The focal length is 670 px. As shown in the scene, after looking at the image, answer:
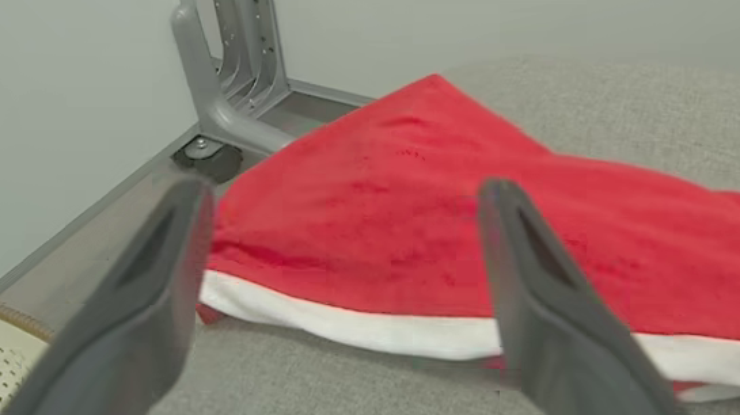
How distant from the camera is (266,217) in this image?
0.900 feet

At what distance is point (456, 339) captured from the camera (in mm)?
222

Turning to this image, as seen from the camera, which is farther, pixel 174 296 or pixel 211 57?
pixel 211 57

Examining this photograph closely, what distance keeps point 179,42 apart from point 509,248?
72.3 centimetres

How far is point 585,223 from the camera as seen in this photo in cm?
22.5

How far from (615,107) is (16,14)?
51.4 cm

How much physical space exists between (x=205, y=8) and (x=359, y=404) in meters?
0.70

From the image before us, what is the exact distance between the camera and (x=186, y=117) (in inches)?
31.75

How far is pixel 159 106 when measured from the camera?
760 mm

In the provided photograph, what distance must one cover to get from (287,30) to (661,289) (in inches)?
28.20

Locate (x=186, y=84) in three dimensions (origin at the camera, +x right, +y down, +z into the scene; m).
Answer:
(-0.221, -0.149, 0.788)

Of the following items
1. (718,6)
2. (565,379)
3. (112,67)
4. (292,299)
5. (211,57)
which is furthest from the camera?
(211,57)

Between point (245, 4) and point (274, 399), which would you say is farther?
point (245, 4)

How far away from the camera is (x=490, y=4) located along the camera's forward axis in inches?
27.69

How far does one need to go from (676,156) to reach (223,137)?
0.62 metres

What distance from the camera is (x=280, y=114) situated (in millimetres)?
892

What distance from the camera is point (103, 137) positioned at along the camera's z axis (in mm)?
706

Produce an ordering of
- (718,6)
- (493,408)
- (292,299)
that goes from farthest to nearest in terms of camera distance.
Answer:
(718,6)
(292,299)
(493,408)

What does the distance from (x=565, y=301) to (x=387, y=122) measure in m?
0.20

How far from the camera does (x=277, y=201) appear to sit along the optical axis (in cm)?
28.0

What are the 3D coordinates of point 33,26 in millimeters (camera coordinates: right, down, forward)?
(-313, -168, 589)

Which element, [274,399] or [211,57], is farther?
[211,57]

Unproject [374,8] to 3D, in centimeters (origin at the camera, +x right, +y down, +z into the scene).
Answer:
(0.6, -23.3, 77.0)
